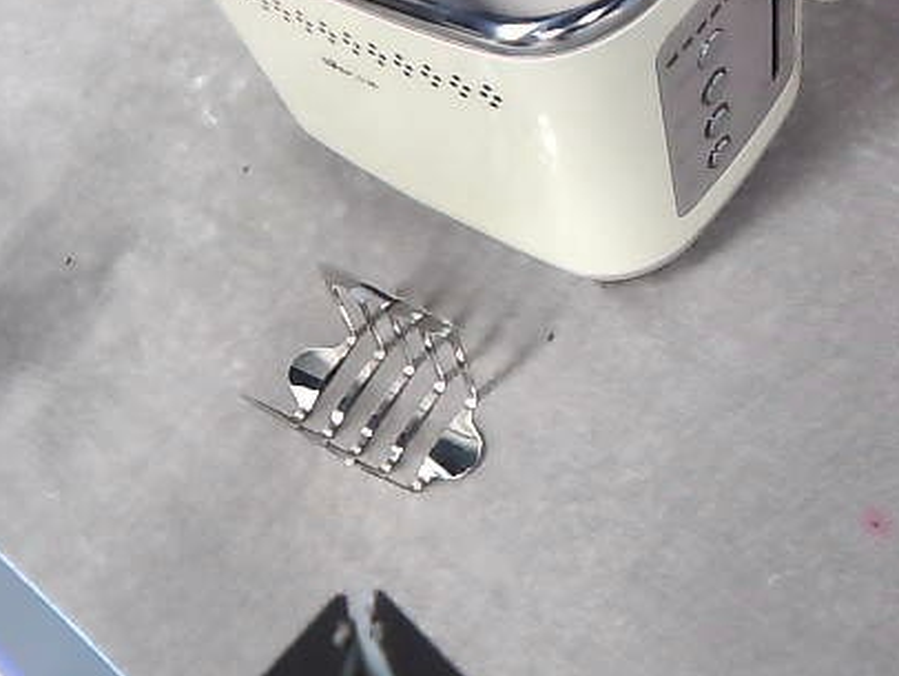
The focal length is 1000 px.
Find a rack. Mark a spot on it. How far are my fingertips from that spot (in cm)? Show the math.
Where the fingertips would meet: at (368, 666), depth ≈ 12.3 cm
Rack: at (386, 393), depth ≈ 49.2 cm
Forward = object depth - fingertip depth = 49.2 - 12.3 = 36.9 cm
Right of the fingertips ≈ 1.2 cm
Down from the fingertips ≈ -4.6 cm
Total distance = √(forward² + right² + down²) = √(36.9² + 1.2² + (-4.6)²) = 37.2 cm
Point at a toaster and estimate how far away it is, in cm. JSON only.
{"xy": [521, 98], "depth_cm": 34.3}
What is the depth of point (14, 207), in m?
0.631
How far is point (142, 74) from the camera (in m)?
0.633
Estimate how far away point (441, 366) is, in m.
0.485
